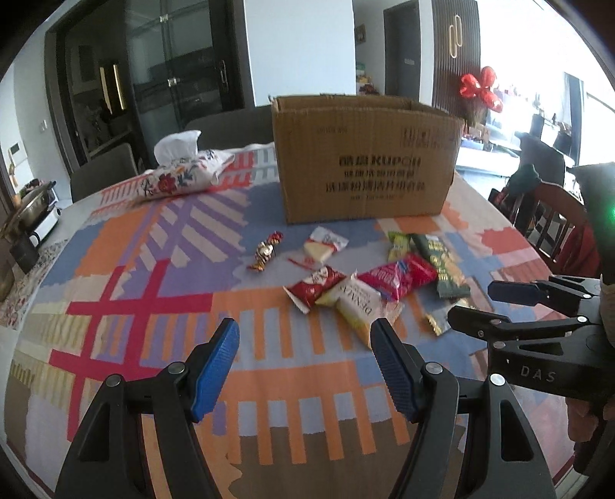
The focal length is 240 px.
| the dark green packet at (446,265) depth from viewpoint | 0.215m |
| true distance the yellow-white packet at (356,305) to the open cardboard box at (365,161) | 0.159m |
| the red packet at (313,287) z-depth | 0.207m |
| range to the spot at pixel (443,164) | 0.241m |
